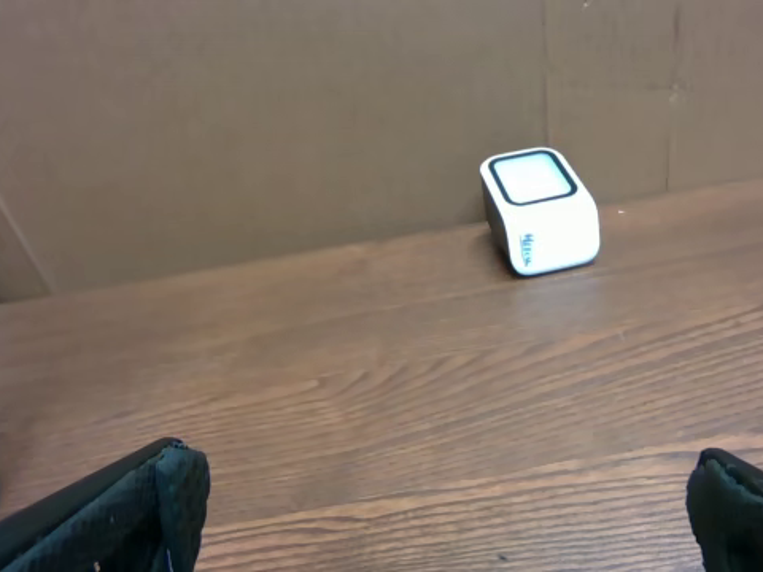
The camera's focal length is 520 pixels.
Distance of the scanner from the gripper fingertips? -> approximately 396 millimetres
